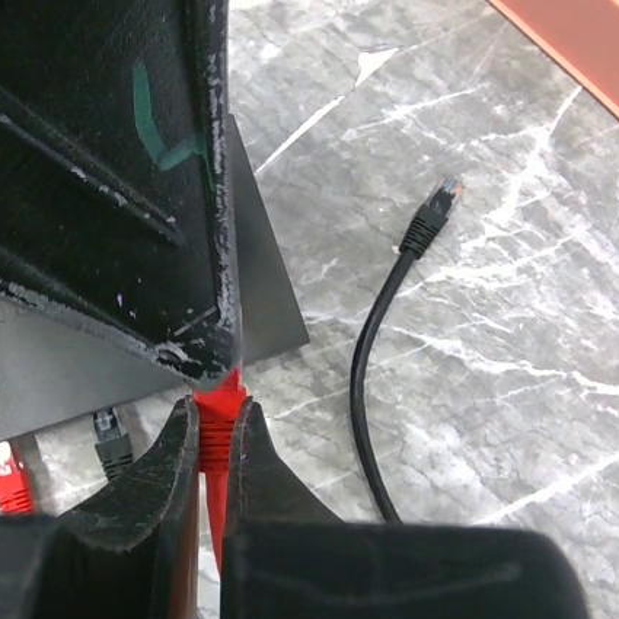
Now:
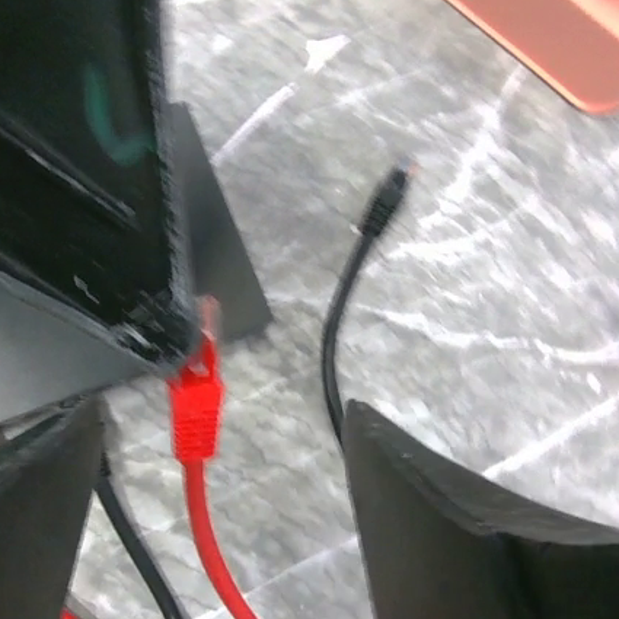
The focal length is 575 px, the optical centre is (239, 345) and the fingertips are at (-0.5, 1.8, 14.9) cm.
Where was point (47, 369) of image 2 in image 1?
[82, 380]
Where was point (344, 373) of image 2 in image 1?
[376, 396]
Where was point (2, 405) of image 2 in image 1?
[36, 413]
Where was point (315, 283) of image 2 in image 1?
[352, 303]
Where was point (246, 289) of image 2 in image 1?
[283, 306]
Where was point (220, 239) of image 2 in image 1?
[259, 254]
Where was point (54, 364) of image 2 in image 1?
[89, 376]
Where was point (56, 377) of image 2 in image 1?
[91, 389]
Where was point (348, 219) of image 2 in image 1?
[390, 239]
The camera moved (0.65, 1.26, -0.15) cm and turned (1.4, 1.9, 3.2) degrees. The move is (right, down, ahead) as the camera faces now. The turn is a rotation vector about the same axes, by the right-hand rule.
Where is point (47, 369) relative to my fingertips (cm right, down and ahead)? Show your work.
Match in image 1: (82, 380)
Lens distortion: small
Corrected for the turn = (82, 380) rotated by (-1.4, -1.9, -3.2) degrees = (64, 404)
Disparity in y = 404 - 369 = 35 px
Pixels from centre = 404 - 345 = 59 px
Depth = (focal length * move down - pixels from centre * move ahead) / disparity = (575 * 1.26 - 59 * (-0.15)) / 35 = (724.5 - (-8.85)) / 35 = 733.35 / 35 = 21.0 cm
Right of the camera = (x - centre x) * depth / focal length = (47 - 239) * 21.0 / 575 = -7.0 cm
Down from the camera = (y - centre y) * depth / focal length = (369 - 345) * 21.0 / 575 = 0.9 cm
Offset = (right, down, depth) - fingertips = (-7.0, 0.9, 21.0) - (-0.5, 1.8, 14.9) = (-6.5, -0.9, 6.1) cm
Between the fingers? no
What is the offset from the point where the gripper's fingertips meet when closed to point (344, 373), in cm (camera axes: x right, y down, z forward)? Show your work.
Match in image 1: (376, 396)
Lens distortion: small
Corrected for the turn = (376, 396) rotated by (-1.4, -1.9, -3.2) degrees = (359, 403)
Disparity in y = 403 - 373 = 30 px
Pixels from centre = 403 - 345 = 58 px
Depth = (focal length * move down - pixels from centre * move ahead) / disparity = (575 * 1.26 - 58 * (-0.15)) / 30 = (724.5 - (-8.7)) / 30 = 733.2 / 30 = 24.4 cm
Right of the camera = (x - centre x) * depth / focal length = (344 - 239) * 24.4 / 575 = 4.5 cm
Down from the camera = (y - centre y) * depth / focal length = (373 - 345) * 24.4 / 575 = 1.2 cm
Offset = (right, down, depth) - fingertips = (4.5, 1.2, 24.4) - (-0.5, 1.8, 14.9) = (5.0, -0.6, 9.5) cm
Between the fingers? no
